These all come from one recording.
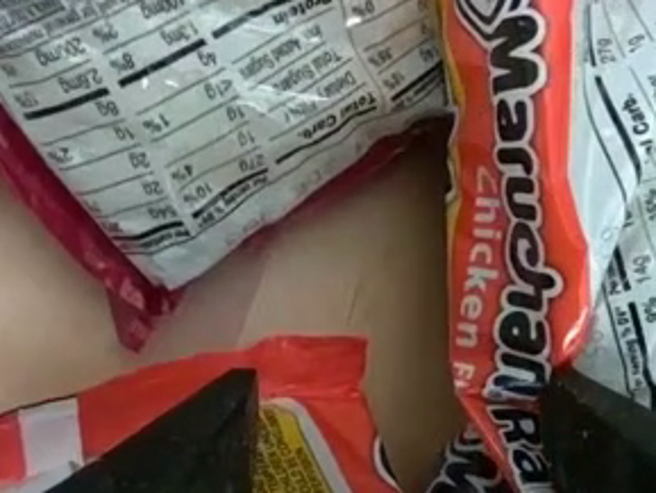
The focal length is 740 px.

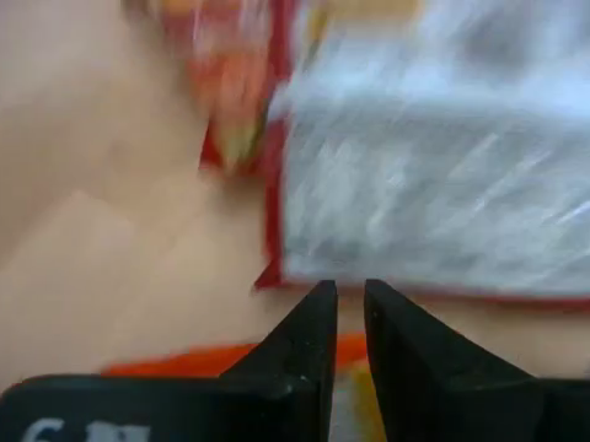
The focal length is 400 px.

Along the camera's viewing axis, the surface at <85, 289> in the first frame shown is 0.12 m out.
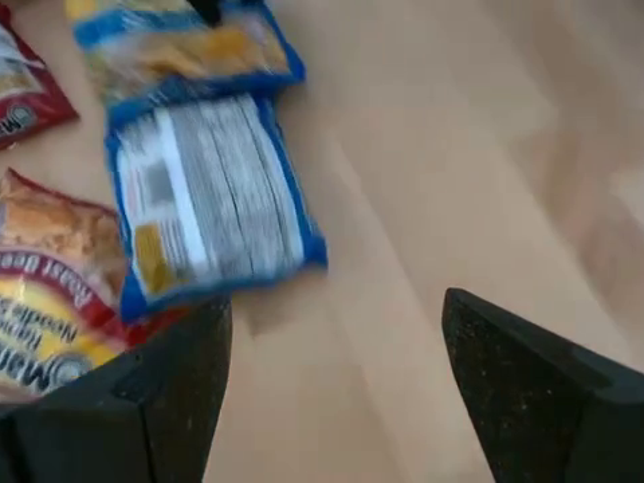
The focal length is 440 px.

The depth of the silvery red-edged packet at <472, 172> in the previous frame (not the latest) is 0.13 m.
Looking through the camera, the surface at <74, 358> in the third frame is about 0.21 m away.
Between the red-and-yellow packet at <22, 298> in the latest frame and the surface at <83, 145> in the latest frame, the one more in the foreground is the red-and-yellow packet at <22, 298> in the latest frame.
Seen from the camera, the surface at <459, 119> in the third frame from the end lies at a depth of 0.11 m.
